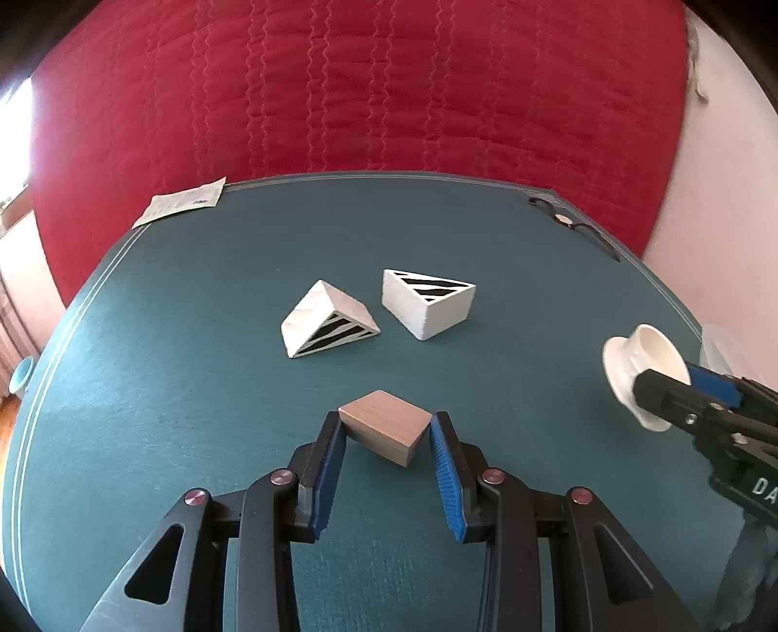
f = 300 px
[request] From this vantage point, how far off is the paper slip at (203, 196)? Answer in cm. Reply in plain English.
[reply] Its depth is about 34.0 cm.
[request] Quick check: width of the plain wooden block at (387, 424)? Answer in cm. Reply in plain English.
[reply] I'd put it at 3.2 cm.
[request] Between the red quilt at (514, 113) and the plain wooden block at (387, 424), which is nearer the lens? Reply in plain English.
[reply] Looks like the plain wooden block.
